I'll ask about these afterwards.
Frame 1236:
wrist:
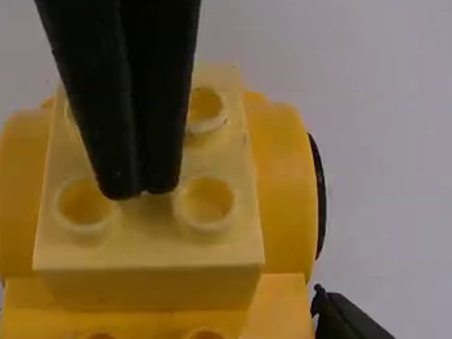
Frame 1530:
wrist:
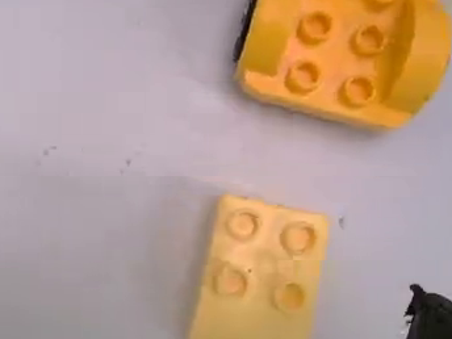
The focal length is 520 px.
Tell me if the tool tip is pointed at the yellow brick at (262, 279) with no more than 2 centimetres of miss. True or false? False.
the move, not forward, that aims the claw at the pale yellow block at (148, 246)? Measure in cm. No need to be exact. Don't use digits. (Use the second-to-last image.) Zero centimetres left, then three centimetres up.
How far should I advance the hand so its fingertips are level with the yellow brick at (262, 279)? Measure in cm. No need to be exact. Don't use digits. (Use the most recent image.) Four centimetres.
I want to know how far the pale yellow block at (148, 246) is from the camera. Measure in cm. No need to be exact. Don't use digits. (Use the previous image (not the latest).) Seven centimetres.
